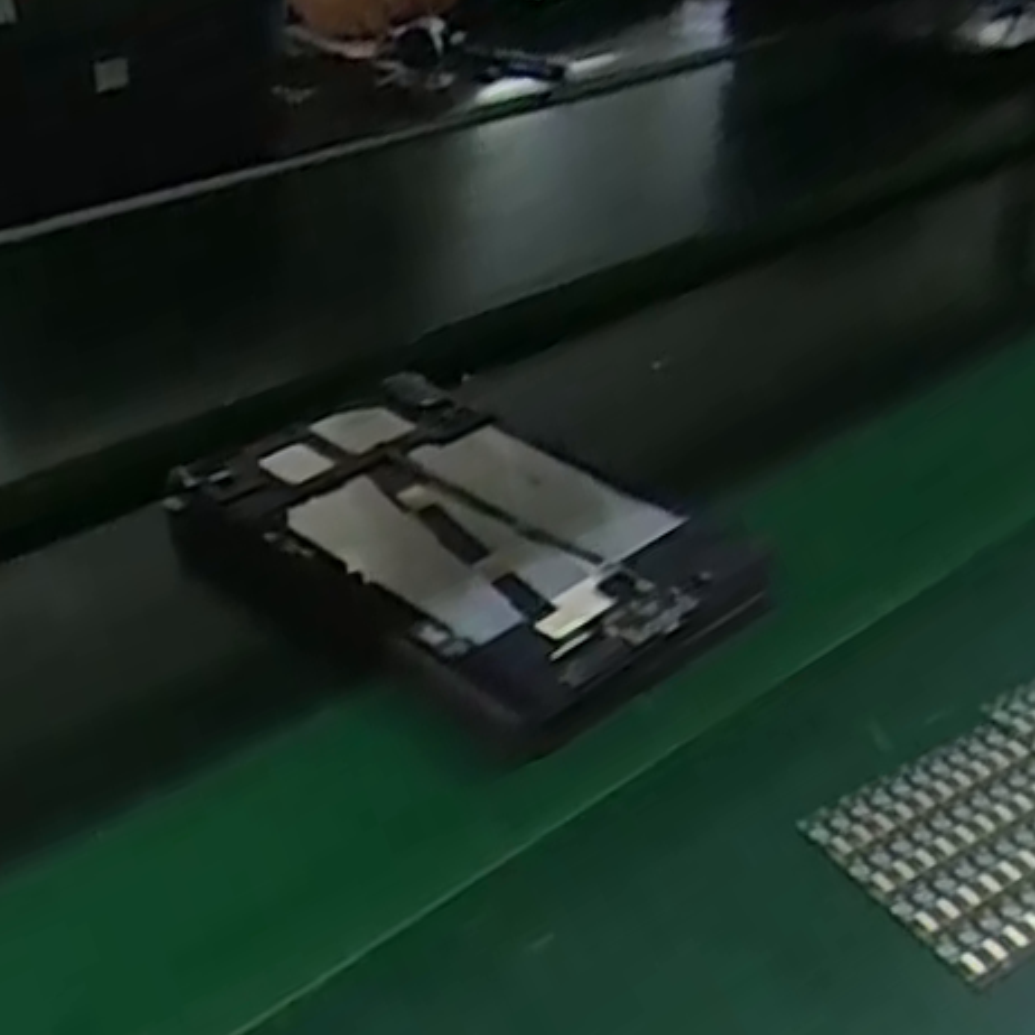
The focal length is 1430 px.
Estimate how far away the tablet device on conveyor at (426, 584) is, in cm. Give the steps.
Endpoints: (163, 500), (766, 588)
Actual size ~ 27.0 cm
Apparent size = sqrt((766 - 163)**2 + (588 - 500)**2) = 609 px
Distance = focal length * actual size / apparent size = 1430 * 27.0 / 609 = 63.4 cm
